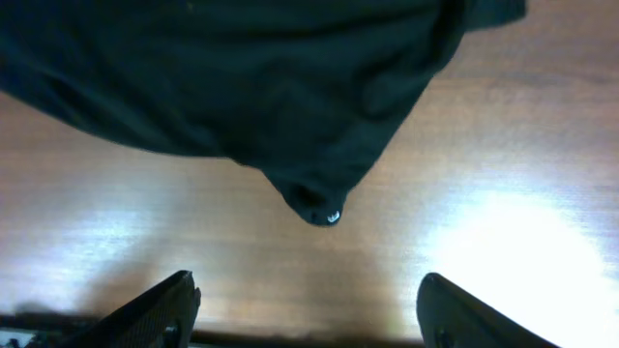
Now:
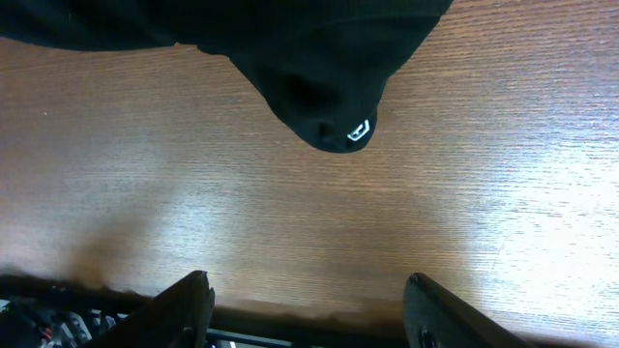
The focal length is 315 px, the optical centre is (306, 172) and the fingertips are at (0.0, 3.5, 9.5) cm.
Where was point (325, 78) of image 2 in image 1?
[314, 190]
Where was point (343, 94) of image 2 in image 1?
[327, 199]
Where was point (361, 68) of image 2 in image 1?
[334, 186]
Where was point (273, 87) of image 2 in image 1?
[287, 189]
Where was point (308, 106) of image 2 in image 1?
[308, 203]
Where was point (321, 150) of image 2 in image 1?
[310, 224]
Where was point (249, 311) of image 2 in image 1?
[247, 335]
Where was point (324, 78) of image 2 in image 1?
[314, 189]
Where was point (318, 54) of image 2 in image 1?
[312, 178]
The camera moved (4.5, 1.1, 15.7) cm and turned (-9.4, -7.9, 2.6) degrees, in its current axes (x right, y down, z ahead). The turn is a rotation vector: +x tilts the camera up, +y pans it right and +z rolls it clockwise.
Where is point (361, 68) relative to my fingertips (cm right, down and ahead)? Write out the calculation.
Match in image 1: (334, 186)
Lens distortion: small
Corrected for the turn = (334, 186) rotated by (9.4, 7.9, -2.6) degrees = (378, 131)
Parallax in y = 131 - 68 = 63 px
Pixels from centre = 131 - 172 = -41 px
Depth = (focal length * move down - pixels from centre * move ahead) / parallax = (315 * 1.1 - (-41) * 15.7) / 63 = (346.5 - (-643.7)) / 63 = 990.2 / 63 = 15.7 cm
Right of the camera = (x - centre x) * depth / focal length = (361 - 306) * 15.7 / 315 = 2.7 cm
Down from the camera = (y - centre y) * depth / focal length = (68 - 172) * 15.7 / 315 = -5.2 cm
From the fingertips = (right, down, depth) - fingertips = (2.7, -5.2, 15.7) - (0.0, 3.5, 9.5) = (2.7, -8.7, 6.2) cm
Would closing now pinch that exact spot? no
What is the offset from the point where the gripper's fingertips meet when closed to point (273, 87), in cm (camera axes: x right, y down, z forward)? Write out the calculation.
Match in image 1: (287, 189)
Lens distortion: small
Corrected for the turn = (287, 189) rotated by (9.4, 7.9, -2.6) degrees = (330, 137)
Parallax in x = 330 - 273 = 57 px
Pixels from centre = 330 - 306 = 24 px
Depth = (focal length * move right - pixels from centre * move ahead) / parallax = (315 * 4.5 - 24 * 15.7) / 57 = (1417.5 - 376.8) / 57 = 1040.7 / 57 = 18.3 cm
Right of the camera = (x - centre x) * depth / focal length = (273 - 306) * 18.3 / 315 = -1.9 cm
Down from the camera = (y - centre y) * depth / focal length = (87 - 172) * 18.3 / 315 = -4.9 cm
From the fingertips = (right, down, depth) - fingertips = (-1.9, -4.9, 18.3) - (0.0, 3.5, 9.5) = (-1.9, -8.4, 8.8) cm
Would closing now pinch that exact spot? no
